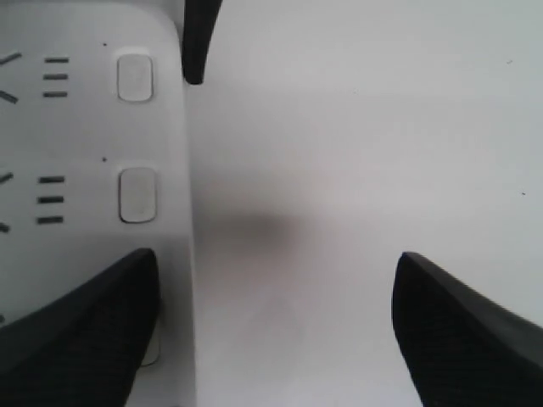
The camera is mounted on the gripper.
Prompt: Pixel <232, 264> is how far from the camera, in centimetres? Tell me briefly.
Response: From the lens, pixel <232, 264> is about 15.8 centimetres away.

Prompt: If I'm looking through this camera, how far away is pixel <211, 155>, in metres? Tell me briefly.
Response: Pixel <211, 155> sits 0.166 metres from the camera.

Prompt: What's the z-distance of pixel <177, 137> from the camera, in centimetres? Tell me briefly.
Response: Along the camera's viewing axis, pixel <177, 137> is 13.9 centimetres out.

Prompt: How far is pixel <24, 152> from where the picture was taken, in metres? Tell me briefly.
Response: From where the picture was taken, pixel <24, 152> is about 0.127 metres away.

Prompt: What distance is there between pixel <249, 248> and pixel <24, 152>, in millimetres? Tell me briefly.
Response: The direct distance between pixel <249, 248> and pixel <24, 152> works out to 81 millimetres.

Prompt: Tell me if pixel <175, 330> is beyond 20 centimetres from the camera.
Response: No.

